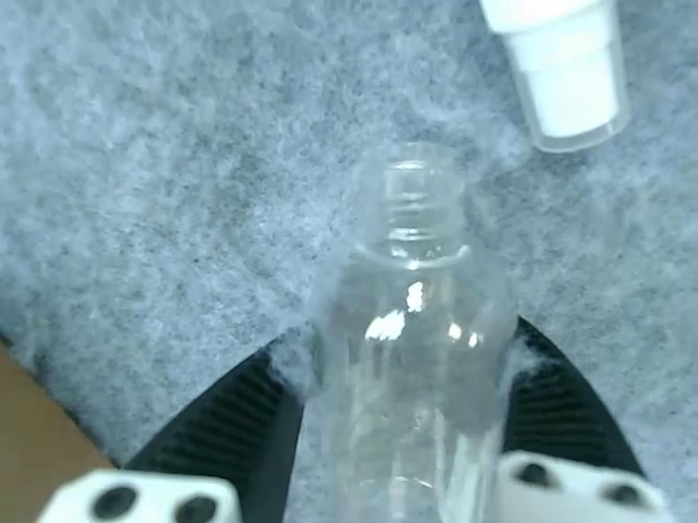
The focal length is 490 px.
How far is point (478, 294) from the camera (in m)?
0.114
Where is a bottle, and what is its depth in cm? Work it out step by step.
Location: (416, 320)
Edge pixels: (319, 332), (513, 332)
Apparent span = 513 − 319 = 194 px
Real span ≈ 4.6 cm
Depth = focal length × real span / apparent span = 490 × 4.6 / 194 = 11.6 cm
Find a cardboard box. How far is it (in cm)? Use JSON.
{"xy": [45, 451], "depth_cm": 12.5}
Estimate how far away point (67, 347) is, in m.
0.129
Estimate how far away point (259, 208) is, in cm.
11.1
